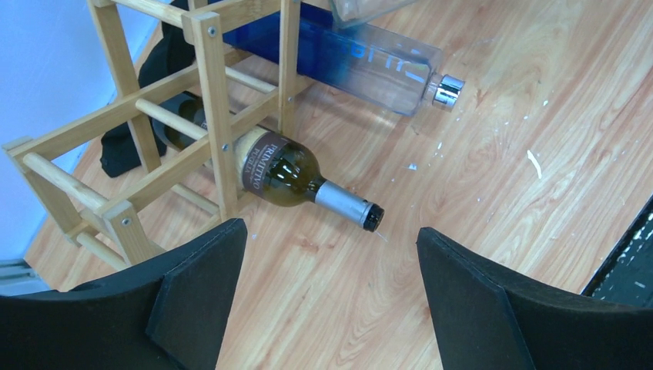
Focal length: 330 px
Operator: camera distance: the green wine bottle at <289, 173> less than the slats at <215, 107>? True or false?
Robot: false
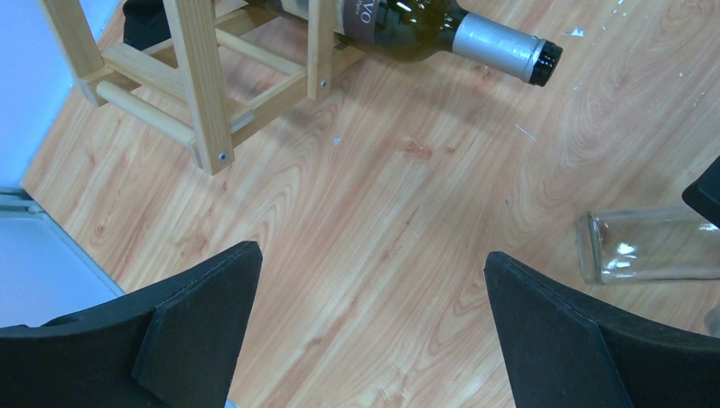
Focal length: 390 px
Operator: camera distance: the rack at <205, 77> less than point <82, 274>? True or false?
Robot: true
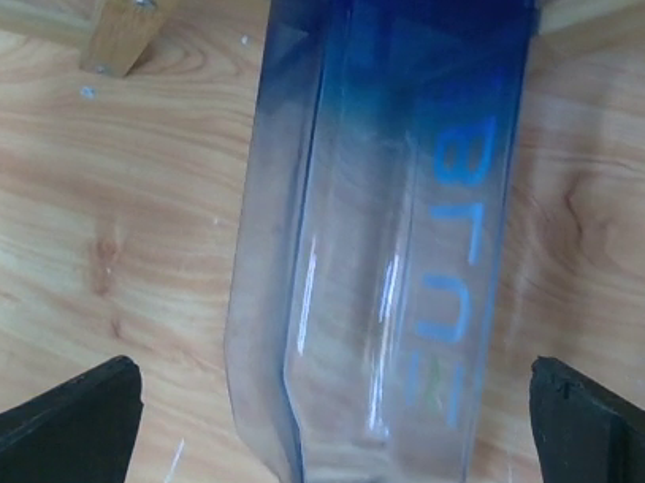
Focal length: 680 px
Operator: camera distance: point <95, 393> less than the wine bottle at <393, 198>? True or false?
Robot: true
